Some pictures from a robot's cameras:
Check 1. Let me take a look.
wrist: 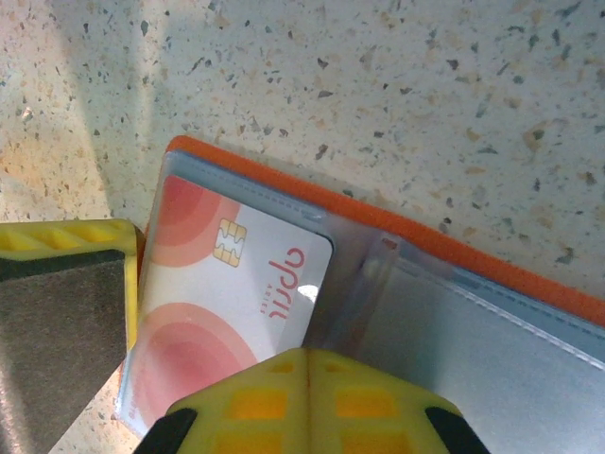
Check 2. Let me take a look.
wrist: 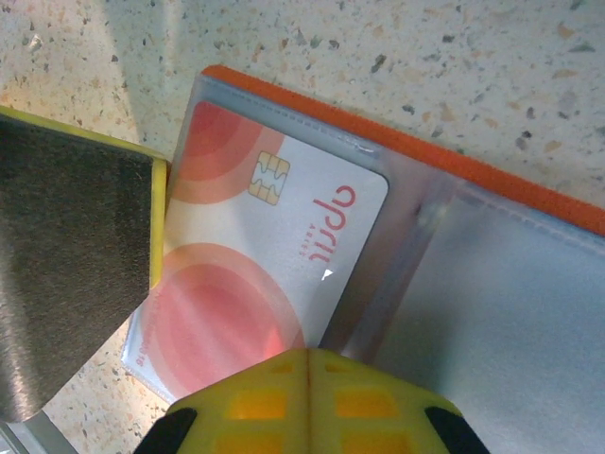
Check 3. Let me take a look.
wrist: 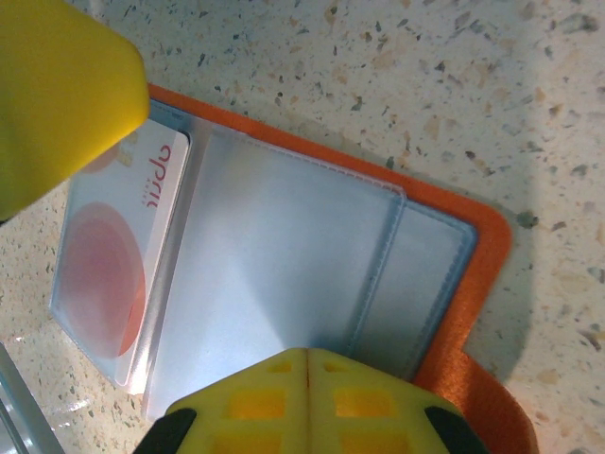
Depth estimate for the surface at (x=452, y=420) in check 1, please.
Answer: roughly 5.9 centimetres
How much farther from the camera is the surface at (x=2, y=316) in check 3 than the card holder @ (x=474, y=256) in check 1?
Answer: 12.4 centimetres
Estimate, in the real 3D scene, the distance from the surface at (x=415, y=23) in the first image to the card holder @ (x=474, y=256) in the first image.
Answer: roughly 5.4 centimetres
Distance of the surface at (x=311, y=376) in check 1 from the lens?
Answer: roughly 7.5 centimetres
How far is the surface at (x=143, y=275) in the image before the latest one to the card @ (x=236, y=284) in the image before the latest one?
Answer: roughly 2.3 centimetres
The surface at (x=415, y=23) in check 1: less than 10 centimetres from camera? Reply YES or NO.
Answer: YES
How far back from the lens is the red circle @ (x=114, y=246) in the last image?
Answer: roughly 12.4 centimetres
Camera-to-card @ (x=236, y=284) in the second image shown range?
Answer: roughly 9.9 centimetres
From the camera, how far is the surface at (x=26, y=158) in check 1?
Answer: roughly 15.0 centimetres
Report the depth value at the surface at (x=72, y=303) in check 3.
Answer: roughly 14.1 centimetres
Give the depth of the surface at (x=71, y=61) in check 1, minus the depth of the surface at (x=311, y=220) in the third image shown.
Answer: 4.1 centimetres
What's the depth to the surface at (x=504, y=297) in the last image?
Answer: roughly 7.5 centimetres
